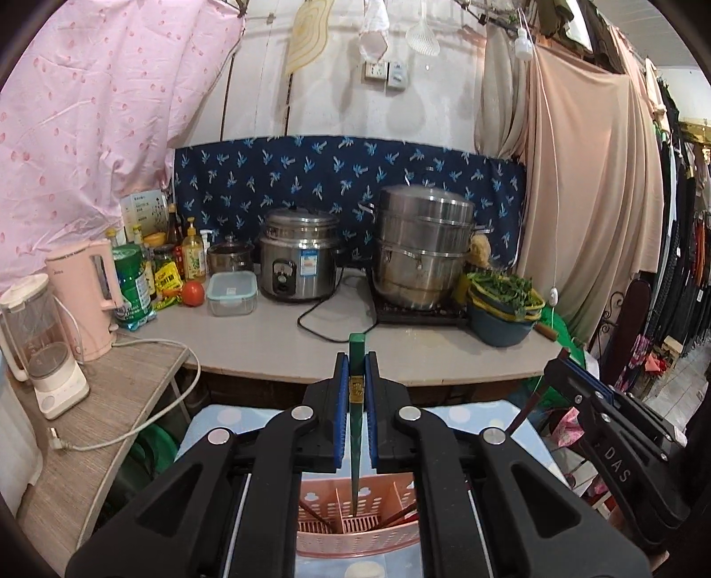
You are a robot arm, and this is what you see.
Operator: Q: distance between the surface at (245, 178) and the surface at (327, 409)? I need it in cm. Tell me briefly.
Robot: I'd say 103.9 cm.
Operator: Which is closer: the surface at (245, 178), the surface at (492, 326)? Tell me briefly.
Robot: The surface at (492, 326) sits closer.
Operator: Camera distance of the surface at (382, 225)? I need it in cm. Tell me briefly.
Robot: Around 72.9 cm.
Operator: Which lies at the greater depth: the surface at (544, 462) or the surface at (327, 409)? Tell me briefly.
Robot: That's the surface at (544, 462).
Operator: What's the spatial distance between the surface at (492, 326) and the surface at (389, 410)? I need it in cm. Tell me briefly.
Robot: 68.2 cm or so.
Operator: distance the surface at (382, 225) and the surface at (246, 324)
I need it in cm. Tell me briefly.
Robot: Straight line: 45.1 cm.
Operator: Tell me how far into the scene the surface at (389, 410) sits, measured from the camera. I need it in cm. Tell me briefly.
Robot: Close to 8.3 cm.
